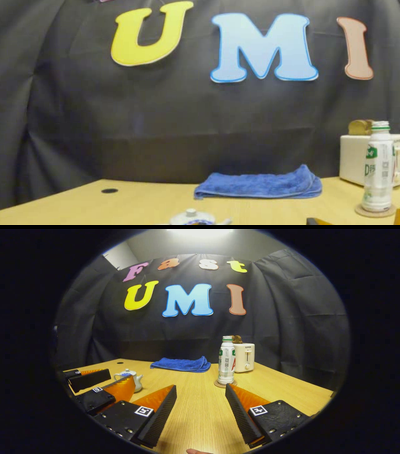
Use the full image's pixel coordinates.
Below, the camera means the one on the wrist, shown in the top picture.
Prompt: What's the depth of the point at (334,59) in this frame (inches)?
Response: around 25.9 in

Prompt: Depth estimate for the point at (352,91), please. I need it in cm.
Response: around 63.1 cm

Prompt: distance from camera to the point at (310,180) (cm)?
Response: around 50.8 cm

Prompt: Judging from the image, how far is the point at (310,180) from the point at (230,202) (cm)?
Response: around 23.8 cm

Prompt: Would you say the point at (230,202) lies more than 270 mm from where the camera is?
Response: yep

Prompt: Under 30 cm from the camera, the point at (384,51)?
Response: nope

